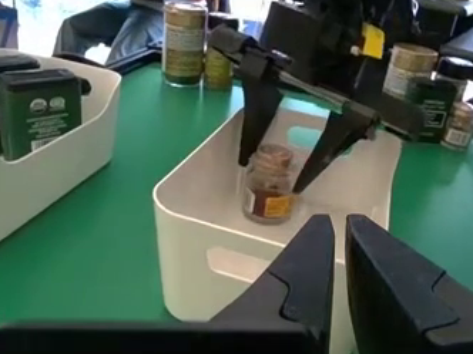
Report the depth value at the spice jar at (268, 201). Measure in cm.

The depth is 37.4 cm.

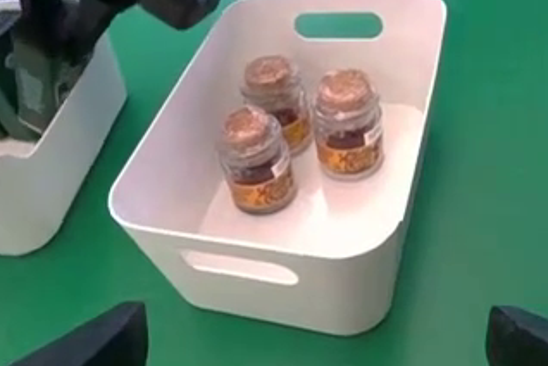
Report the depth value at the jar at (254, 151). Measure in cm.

The depth is 31.1 cm.

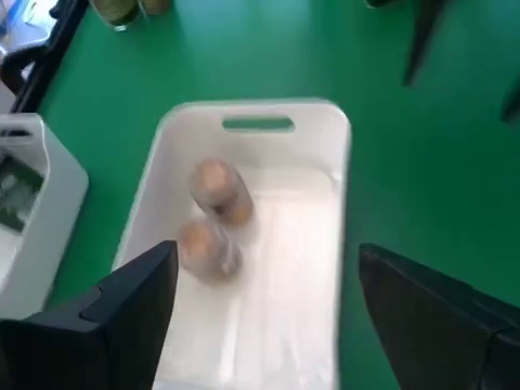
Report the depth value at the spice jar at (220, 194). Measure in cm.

The depth is 26.0 cm.

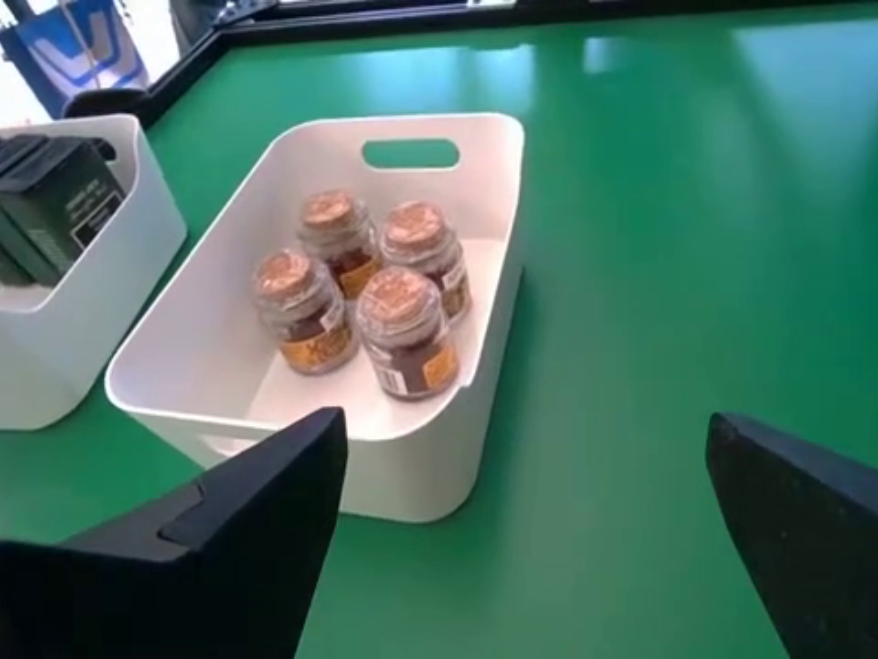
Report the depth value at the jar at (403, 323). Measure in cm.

The depth is 25.3 cm.

